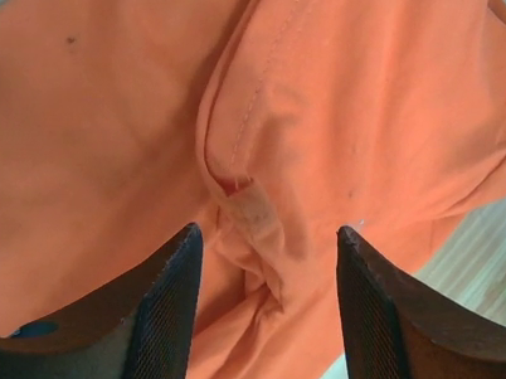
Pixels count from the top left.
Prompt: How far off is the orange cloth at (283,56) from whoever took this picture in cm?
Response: ~17.1 centimeters

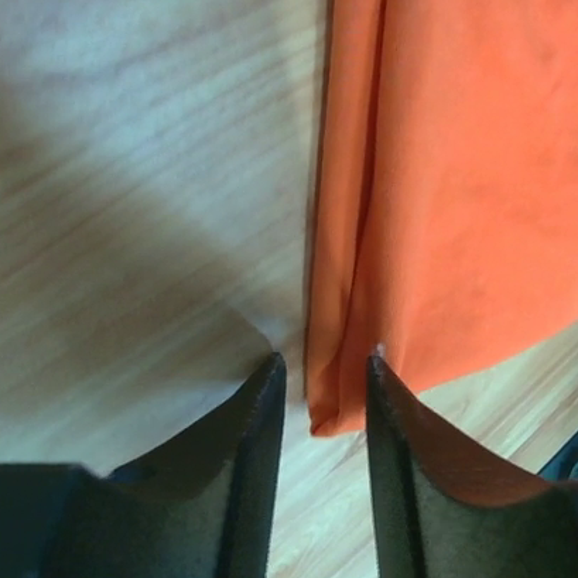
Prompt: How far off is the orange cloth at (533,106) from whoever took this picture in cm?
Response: ~15.3 centimeters

